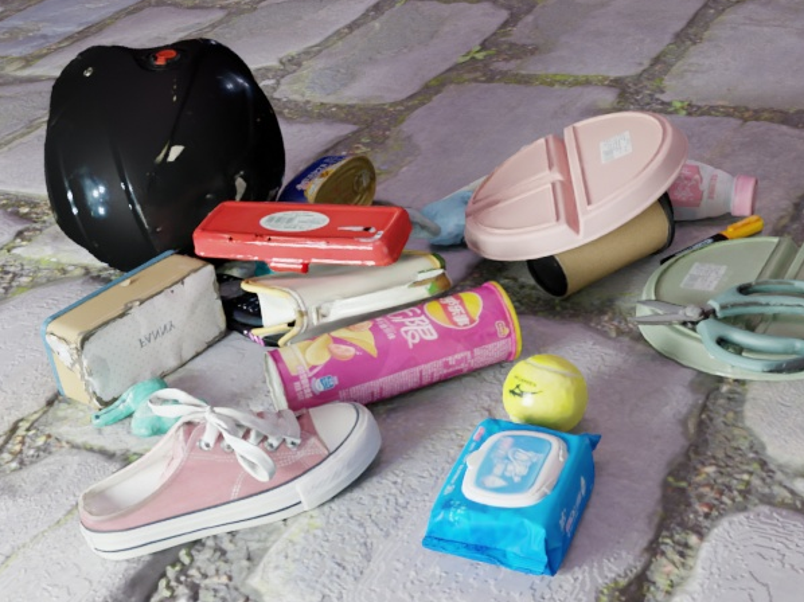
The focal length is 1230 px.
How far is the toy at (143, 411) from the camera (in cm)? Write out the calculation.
Edge pixels: (95, 426), (160, 378)
Actual size across the line of sight ≈ 7.0 cm
Size in pixels = sqrt((160 - 95)^2 + (426 - 378)^2) = 81 px
Distance = focal length * actual size / size in pixels = 1230 * 7.0 / 81 = 106.3 cm
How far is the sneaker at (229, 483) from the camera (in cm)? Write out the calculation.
Edge pixels: (77, 504), (378, 426)
Actual size across the line of sight ≈ 23.6 cm
Size in pixels = sqrt((378 - 77)^2 + (504 - 426)^2) = 311 px
Distance = focal length * actual size / size in pixels = 1230 * 23.6 / 311 = 93.3 cm
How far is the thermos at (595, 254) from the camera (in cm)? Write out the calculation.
Edge pixels: (535, 283), (673, 216)
Actual size across the line of sight ≈ 14.6 cm
Size in pixels = sqrt((673 - 535)^2 + (283 - 216)^2) = 153 px
Distance = focal length * actual size / size in pixels = 1230 * 14.6 / 153 = 117.4 cm
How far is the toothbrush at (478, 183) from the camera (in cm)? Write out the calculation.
Edge pixels: (443, 198), (526, 145)
Actual size across the line of sight ≈ 11.2 cm
Size in pixels = sqrt((526 - 443)^2 + (198 - 145)^2) = 98 px
Distance = focal length * actual size / size in pixels = 1230 * 11.2 / 98 = 140.6 cm
